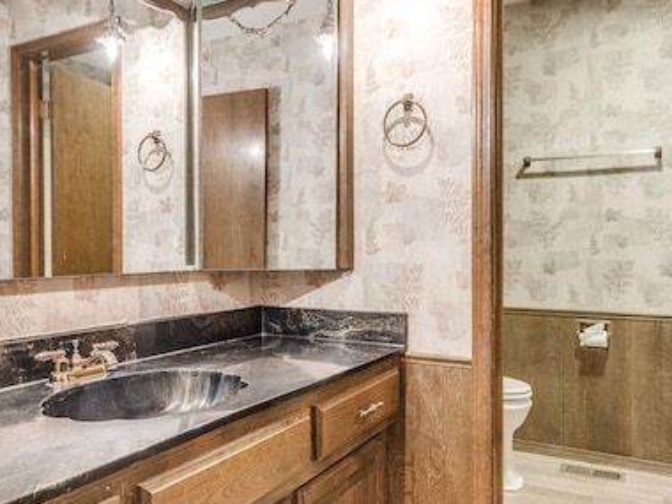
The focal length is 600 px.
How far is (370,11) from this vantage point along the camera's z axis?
7.03 ft

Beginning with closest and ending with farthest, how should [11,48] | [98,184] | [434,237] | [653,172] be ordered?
1. [11,48]
2. [98,184]
3. [434,237]
4. [653,172]

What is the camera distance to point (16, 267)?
144cm

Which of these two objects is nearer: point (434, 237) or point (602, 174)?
point (434, 237)

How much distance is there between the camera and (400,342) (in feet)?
6.77

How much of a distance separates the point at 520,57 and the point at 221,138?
88.7 inches

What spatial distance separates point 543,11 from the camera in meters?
3.53

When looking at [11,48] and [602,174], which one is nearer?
[11,48]

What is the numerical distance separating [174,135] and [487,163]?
1002 mm

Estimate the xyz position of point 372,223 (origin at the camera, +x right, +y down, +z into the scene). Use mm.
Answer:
(123, -99, 2126)

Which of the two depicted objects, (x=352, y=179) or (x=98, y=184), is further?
(x=352, y=179)

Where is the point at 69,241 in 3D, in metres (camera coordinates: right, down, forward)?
(-0.72, -0.03, 1.59)

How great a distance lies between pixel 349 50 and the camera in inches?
84.4

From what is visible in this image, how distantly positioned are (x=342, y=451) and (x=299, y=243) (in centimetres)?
77

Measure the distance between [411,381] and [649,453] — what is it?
6.36ft

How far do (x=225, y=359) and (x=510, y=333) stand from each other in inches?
90.4

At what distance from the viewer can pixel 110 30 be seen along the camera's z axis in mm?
1677

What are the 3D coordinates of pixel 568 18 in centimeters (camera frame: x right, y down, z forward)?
(129, -131, 346)

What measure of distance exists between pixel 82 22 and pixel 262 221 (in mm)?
873

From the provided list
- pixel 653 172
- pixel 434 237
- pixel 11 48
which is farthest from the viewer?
pixel 653 172

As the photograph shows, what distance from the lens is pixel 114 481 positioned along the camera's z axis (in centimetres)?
96

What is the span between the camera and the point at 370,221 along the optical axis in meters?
2.13

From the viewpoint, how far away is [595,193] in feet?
11.2
